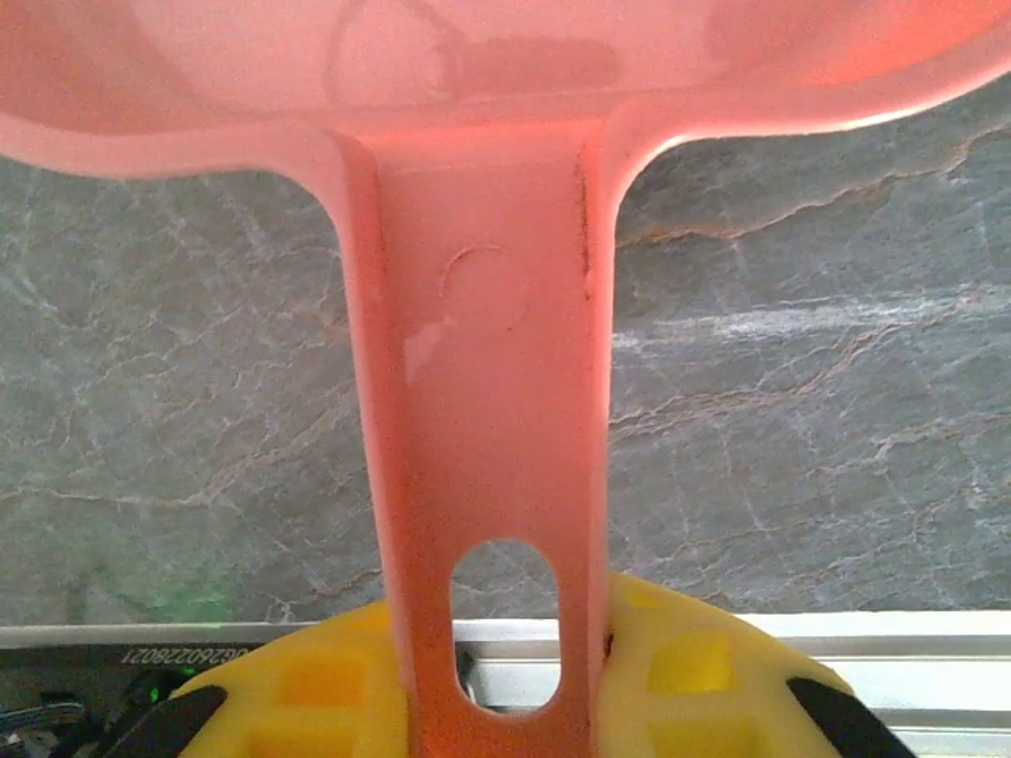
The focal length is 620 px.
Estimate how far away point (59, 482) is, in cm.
19.1
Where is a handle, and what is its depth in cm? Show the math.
Pixel: (479, 259)
Edge pixels: (367, 440), (605, 440)
Size in the image = 605 - 367 = 238 px
Physical size ≈ 2.5 cm
Distance from the camera = focal length × physical size / size in the image = 620 × 2.5 / 238 = 6.5 cm
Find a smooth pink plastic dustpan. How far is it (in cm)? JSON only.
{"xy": [471, 138], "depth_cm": 6.2}
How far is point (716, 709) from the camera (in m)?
0.060
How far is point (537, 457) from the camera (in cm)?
7.0
